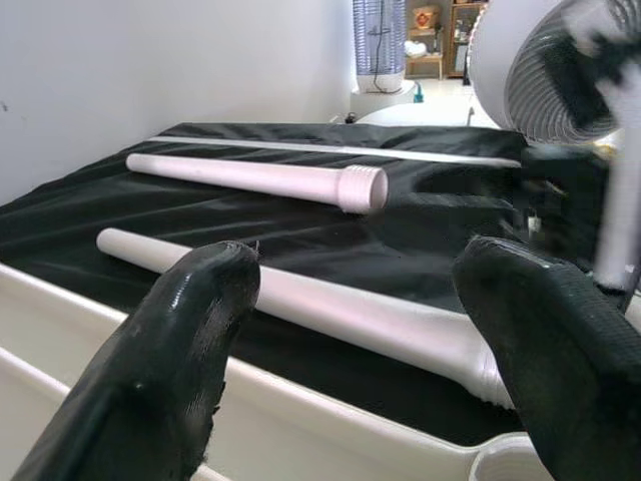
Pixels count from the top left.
camera-to-spot at (530, 431) distance	0.074 m
depth to the spot at (507, 98)	0.533 m
deeper of the spot at (427, 129) and the spot at (228, 334)	the spot at (427, 129)
depth of the spot at (498, 301)	0.082 m
additional distance the spot at (499, 162) beyond the spot at (342, 259)	0.165 m
